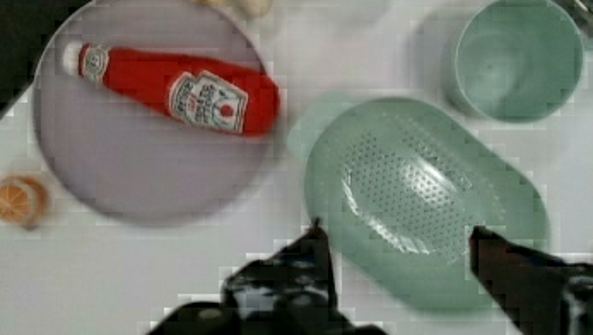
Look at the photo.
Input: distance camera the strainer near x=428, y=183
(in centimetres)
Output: 55.2 cm
